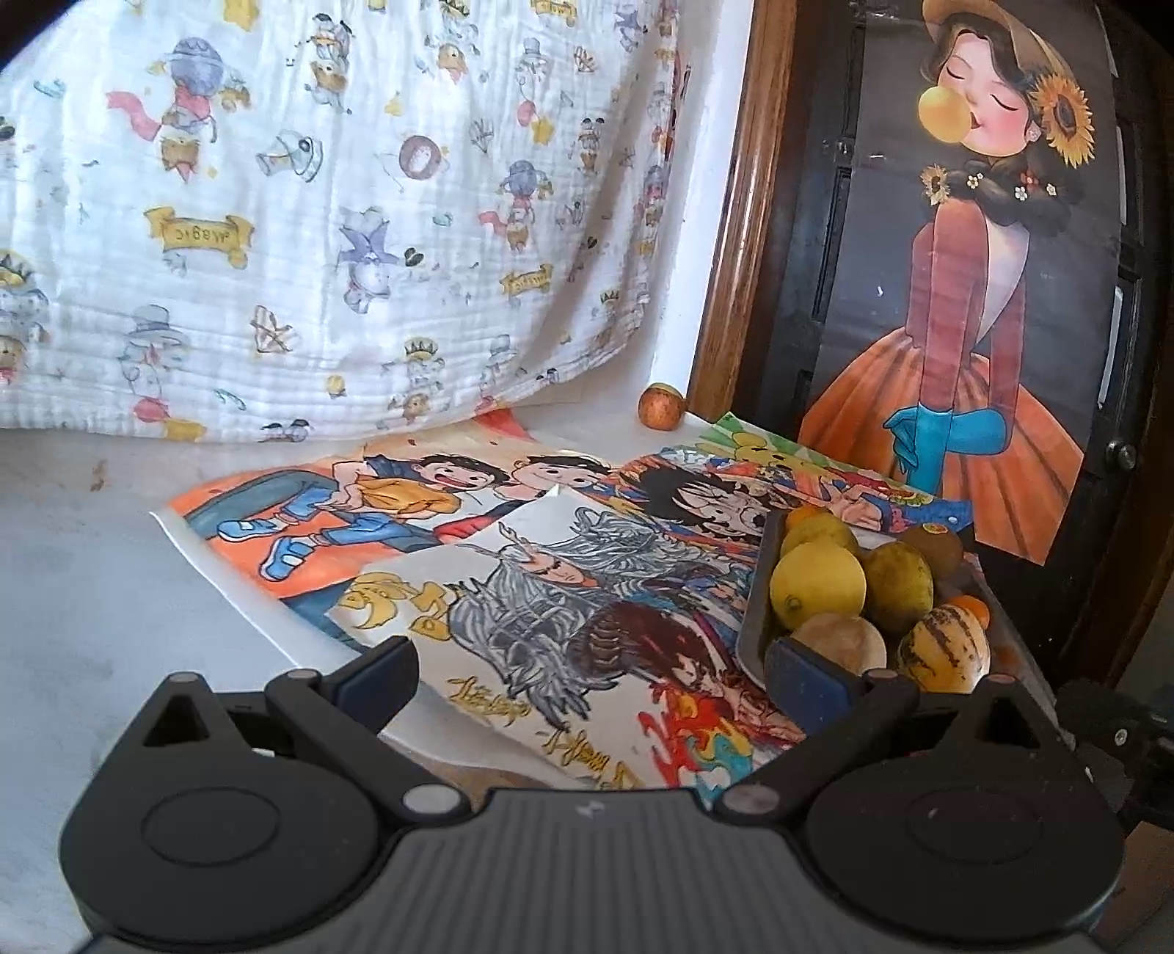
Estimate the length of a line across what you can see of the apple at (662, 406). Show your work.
Physical span ≈ 6.4 cm
Edge pixels: (639, 399), (683, 414)
Span in the image = √((683 - 639)² + (414 - 399)²) = 46 px
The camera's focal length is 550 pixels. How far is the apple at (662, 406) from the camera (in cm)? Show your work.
Depth = focal length × physical span / span in the image = 550 × 6.4 / 46 = 76.5 cm
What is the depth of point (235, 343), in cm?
25.8
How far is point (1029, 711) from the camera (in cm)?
6.9
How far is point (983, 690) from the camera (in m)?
0.078
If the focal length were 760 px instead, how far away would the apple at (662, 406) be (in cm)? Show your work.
Depth = focal length × physical span / span in the image = 760 × 6.4 / 46 = 105.7 cm
